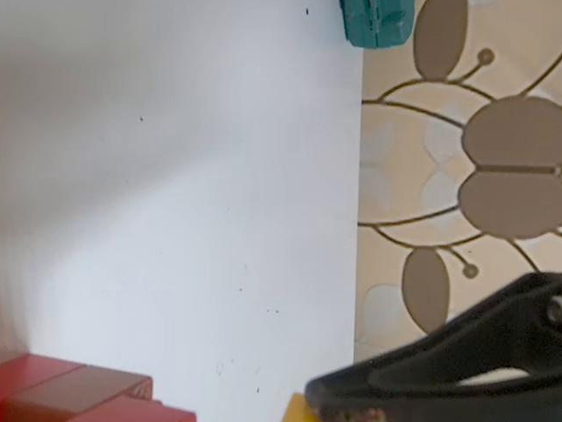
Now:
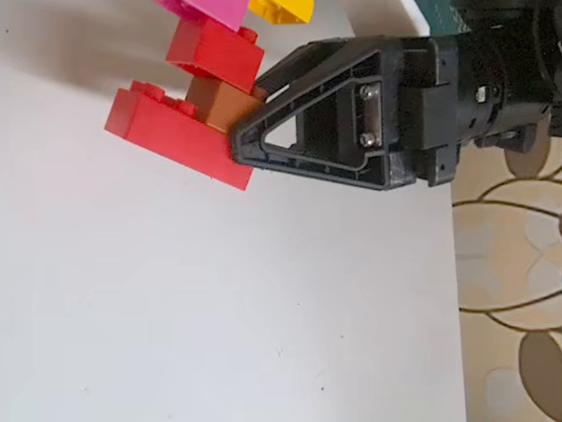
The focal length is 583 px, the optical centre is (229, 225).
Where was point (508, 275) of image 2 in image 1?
[401, 187]
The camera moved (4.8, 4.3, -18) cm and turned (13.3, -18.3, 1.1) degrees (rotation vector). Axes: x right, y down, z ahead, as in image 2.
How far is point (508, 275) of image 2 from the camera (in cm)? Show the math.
Same point in image 1: (401, 187)
Lens distortion: small
Corrected for the turn = (401, 187) rotated by (-13.3, 18.3, -1.1) degrees = (638, 324)
Disparity in x = 638 − 508 = 130 px
Pixels from centre = 638 − 229 = 409 px
Depth = (focal length × move right − pixels from centre × move ahead) ÷ disparity = (583 × 4.8 − 409 × (-18)) ÷ 130 = (2798.4 − (-7362)) ÷ 130 = 10160.4 ÷ 130 = 78.2 cm
